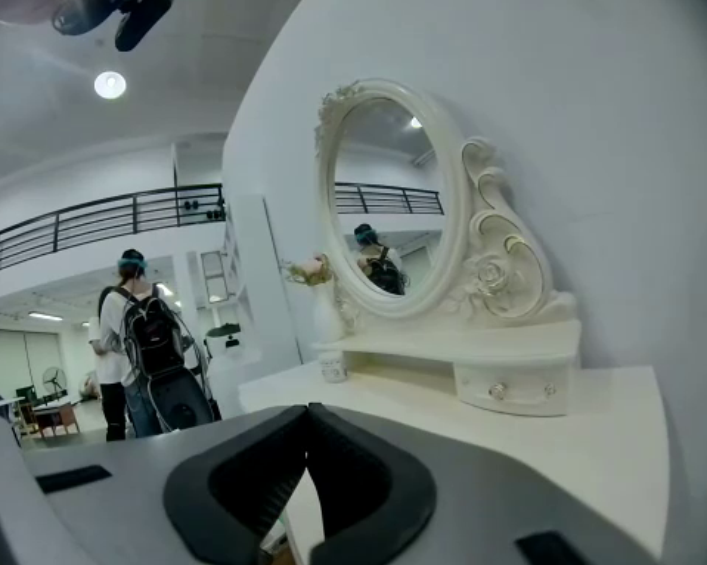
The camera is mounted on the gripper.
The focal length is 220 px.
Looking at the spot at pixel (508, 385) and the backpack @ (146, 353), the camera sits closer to the spot at pixel (508, 385).
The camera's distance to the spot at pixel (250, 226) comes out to 1374 mm.
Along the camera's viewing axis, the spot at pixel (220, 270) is 1996 mm out.
